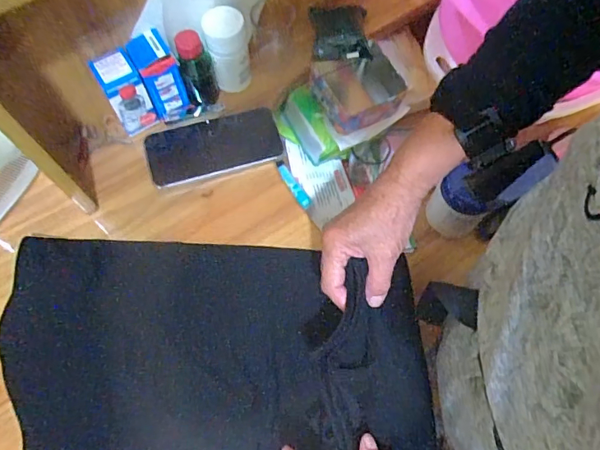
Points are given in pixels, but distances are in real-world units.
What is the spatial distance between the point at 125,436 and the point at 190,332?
11.6cm

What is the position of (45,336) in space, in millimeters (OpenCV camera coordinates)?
(-272, 119, 494)

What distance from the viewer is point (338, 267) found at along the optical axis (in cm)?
42.0

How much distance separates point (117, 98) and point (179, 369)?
30.5cm

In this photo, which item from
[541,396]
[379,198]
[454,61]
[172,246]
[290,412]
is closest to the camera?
[541,396]

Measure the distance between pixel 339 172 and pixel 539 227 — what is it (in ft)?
1.369

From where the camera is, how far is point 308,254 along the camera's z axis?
1.701ft

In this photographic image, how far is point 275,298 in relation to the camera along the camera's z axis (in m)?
0.504

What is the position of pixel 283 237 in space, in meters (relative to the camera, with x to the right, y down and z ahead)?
(-0.019, 0.014, 0.525)

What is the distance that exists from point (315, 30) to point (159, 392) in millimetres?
506

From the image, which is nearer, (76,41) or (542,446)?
(542,446)

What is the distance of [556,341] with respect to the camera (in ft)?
0.796

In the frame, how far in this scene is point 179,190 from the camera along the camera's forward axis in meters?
0.553

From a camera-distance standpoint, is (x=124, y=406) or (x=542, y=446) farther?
(x=124, y=406)

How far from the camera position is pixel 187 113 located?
58.3cm

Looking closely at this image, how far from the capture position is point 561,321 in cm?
24.4

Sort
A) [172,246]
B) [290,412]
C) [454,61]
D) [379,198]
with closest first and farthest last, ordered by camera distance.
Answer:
[379,198] → [290,412] → [172,246] → [454,61]

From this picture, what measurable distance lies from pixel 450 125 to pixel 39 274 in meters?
0.447

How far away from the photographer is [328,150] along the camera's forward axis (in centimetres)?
61.1

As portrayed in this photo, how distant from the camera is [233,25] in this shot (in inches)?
20.52

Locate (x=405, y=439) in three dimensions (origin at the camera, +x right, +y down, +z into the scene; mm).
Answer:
(98, 200, 430)

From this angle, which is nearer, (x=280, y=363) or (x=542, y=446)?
(x=542, y=446)

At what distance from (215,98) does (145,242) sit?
21.0cm
